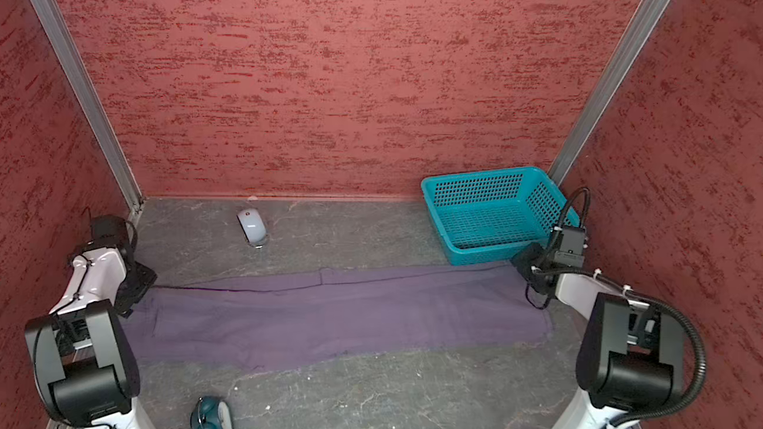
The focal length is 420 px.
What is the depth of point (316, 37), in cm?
89.9
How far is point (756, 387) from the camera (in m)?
0.66
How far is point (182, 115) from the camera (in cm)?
105.8
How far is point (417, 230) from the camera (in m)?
1.18
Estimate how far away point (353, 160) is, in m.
1.16
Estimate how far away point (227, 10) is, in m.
0.86
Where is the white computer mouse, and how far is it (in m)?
(250, 219), 1.076 m
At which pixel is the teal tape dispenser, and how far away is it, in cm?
(213, 428), 76.4 cm
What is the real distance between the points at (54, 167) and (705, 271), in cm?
126.5
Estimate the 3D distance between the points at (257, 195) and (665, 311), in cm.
98.6
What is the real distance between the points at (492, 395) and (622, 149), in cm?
62.4
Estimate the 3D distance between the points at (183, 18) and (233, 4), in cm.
11.0
